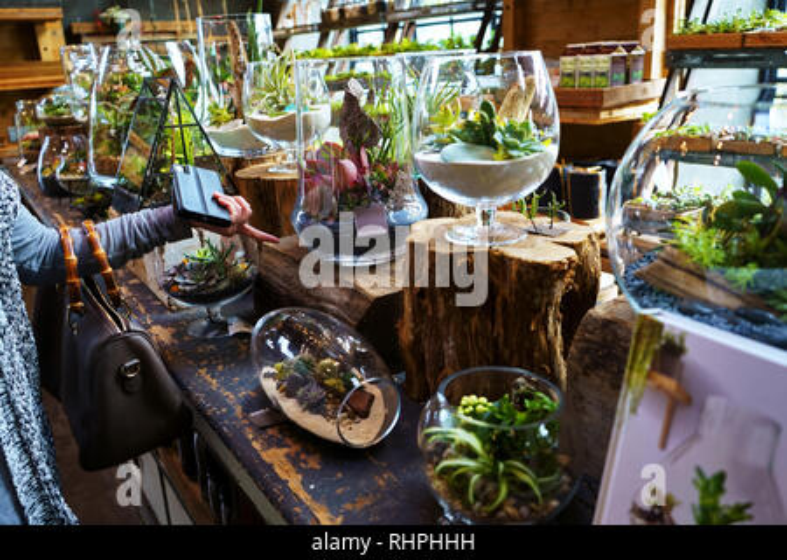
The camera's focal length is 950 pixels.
How about the glass terrarium near (354, 158), does it exceed 1 ft across?
A: No
B: Yes
A

Find the true width of the wooden log stand near (508, 310).
A: 1.7 ft
B: 0.9 ft
C: 0.3 ft
D: 0.5 ft
B

What would the glass terrarium near (354, 158) measure tip to tip?
A: 1.1 ft
B: 2.4 ft
A

how far the glass terrarium near (354, 158) from the black handbag near (112, 371)
A: 1.6 ft
B: 3.6 ft
A

Give the depth of the black handbag relative to the camera.
A: 2.9 ft
B: 4.6 ft
C: 1.9 ft
B

